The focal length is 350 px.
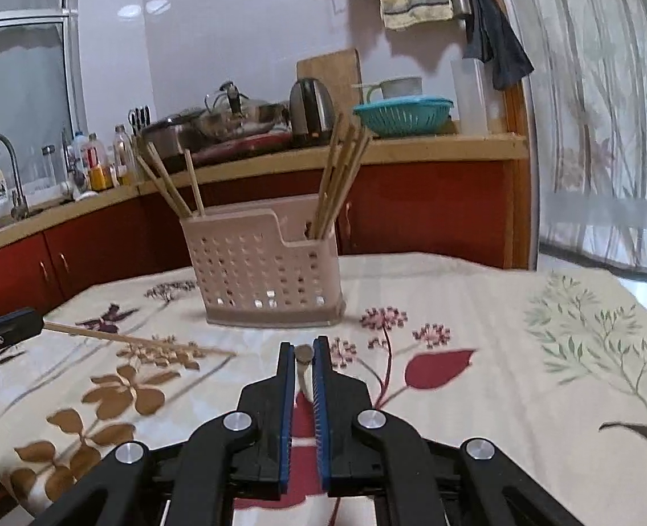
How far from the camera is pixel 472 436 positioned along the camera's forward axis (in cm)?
21.8

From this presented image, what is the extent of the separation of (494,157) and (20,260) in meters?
1.14

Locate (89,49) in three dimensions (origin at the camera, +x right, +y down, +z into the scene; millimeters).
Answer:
(-1147, -1081, 1210)

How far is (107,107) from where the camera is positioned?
1.38 m

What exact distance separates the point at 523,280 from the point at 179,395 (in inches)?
17.68

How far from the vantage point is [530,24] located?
3.003ft

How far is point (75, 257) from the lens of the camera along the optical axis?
2.772ft

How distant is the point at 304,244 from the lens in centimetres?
37.1

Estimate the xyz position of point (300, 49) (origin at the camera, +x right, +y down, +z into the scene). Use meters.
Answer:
(-0.079, -0.833, 1.178)

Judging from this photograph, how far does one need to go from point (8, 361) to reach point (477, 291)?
715 mm

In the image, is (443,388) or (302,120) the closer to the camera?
(443,388)

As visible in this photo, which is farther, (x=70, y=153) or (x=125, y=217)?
(x=70, y=153)

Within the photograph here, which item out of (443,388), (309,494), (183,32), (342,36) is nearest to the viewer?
(309,494)

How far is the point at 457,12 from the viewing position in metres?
0.81

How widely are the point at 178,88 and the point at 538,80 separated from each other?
5.376 feet

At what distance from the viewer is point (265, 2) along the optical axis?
3.759 ft

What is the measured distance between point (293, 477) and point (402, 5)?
4.039ft

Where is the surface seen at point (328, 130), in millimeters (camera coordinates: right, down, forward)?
(19, -402, 1013)

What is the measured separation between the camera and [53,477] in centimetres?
18.8

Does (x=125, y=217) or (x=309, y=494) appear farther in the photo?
(x=125, y=217)

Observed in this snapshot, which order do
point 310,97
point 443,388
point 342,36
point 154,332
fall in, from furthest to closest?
point 342,36, point 310,97, point 154,332, point 443,388

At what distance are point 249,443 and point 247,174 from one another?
31.08 inches

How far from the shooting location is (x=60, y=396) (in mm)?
298
